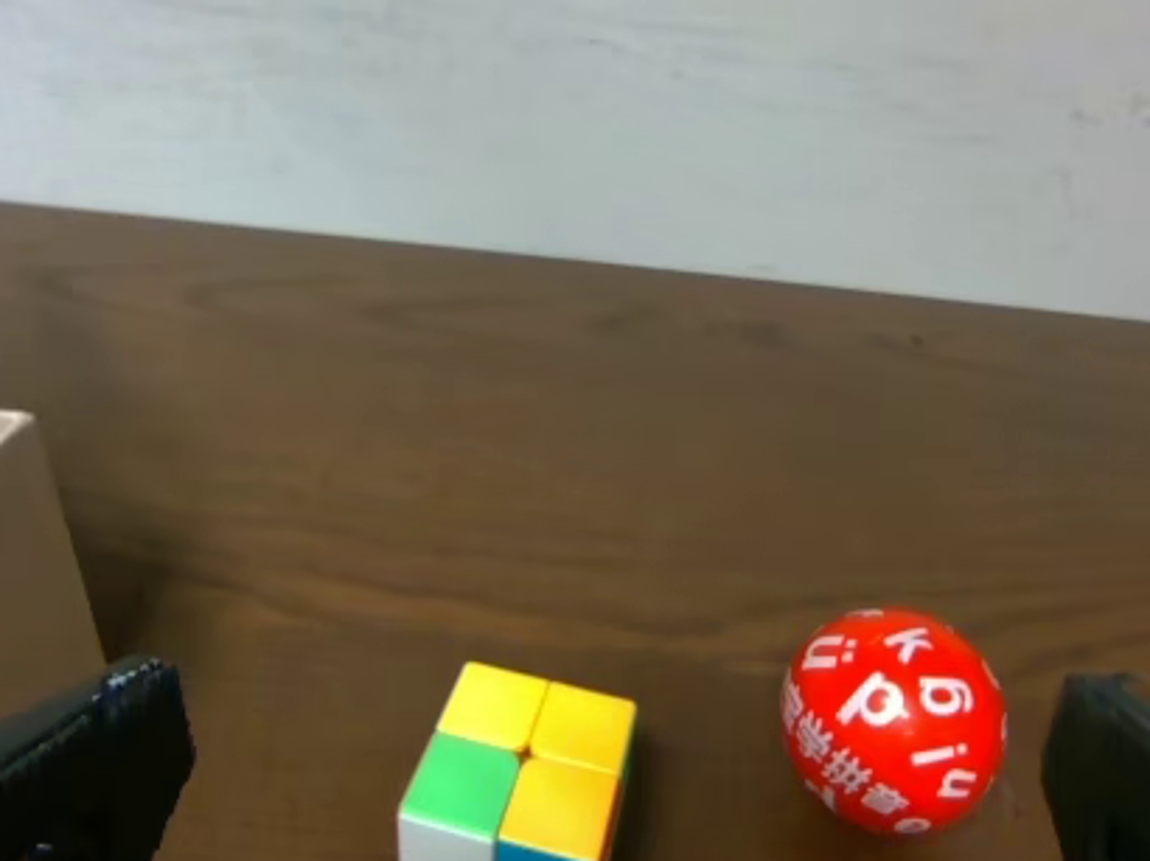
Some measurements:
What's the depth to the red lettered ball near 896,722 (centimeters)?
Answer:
24.1
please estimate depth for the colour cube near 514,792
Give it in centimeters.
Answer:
21.7
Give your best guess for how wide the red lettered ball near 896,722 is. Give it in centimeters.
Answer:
5.9
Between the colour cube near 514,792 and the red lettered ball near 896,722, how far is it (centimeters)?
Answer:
10.2
